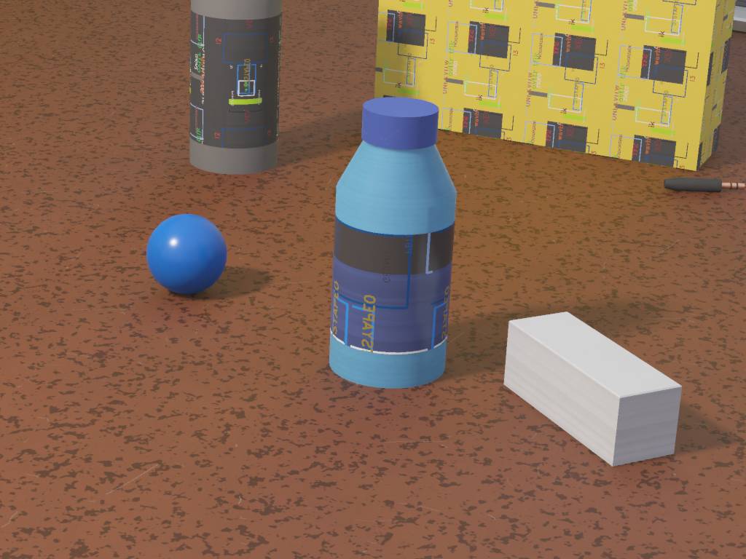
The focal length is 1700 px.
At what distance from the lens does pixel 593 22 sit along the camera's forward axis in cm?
98.6

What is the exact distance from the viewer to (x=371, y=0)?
4.609 feet

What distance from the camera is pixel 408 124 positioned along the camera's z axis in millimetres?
657

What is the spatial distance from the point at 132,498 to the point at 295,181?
37.2cm

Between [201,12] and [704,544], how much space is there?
46.0 centimetres

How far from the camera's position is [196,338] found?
2.378 ft

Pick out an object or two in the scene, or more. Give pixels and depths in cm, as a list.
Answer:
- ball (186, 254): 75.1 cm
- bottle (393, 250): 66.5 cm

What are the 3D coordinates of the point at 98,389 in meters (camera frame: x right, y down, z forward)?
(-0.108, 0.044, 0.673)

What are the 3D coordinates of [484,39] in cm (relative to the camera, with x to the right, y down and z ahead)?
(6.6, -14.4, 101.7)

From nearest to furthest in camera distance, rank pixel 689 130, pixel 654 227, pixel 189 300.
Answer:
1. pixel 189 300
2. pixel 654 227
3. pixel 689 130

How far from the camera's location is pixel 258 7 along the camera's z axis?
0.91 metres

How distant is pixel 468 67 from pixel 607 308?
0.29 m

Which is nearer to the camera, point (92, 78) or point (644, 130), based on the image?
point (644, 130)

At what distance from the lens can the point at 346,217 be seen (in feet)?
2.20

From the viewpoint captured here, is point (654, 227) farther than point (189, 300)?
Yes

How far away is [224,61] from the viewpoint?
36.25 inches

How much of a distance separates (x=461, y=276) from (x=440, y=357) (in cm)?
12.1

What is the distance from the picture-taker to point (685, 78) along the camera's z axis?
0.97m
